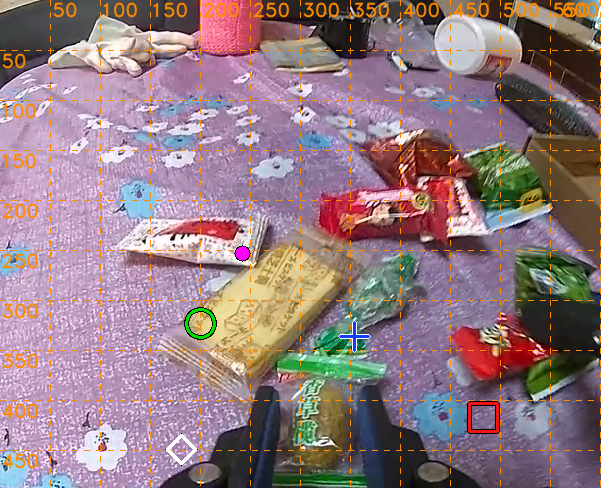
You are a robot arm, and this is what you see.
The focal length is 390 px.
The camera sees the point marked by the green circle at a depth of 6 inches.
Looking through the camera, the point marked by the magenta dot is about 7 inches away.
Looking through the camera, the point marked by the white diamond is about 5 inches away.
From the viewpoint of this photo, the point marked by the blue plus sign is 6 inches away.
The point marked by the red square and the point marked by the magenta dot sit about 5 inches from each other.
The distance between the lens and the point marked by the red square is 5 inches.
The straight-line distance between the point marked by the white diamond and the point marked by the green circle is 2 inches.
